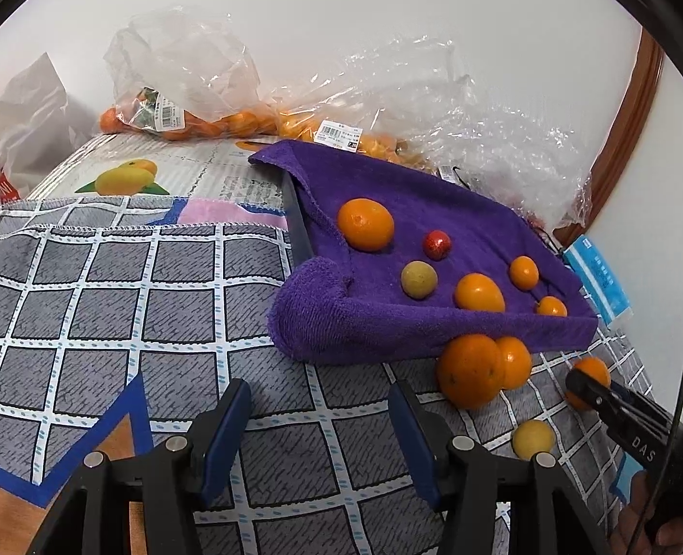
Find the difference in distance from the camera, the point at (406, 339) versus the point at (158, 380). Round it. 3 cm
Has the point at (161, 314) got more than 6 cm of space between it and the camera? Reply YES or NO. YES
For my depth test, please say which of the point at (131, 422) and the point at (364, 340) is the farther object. the point at (364, 340)
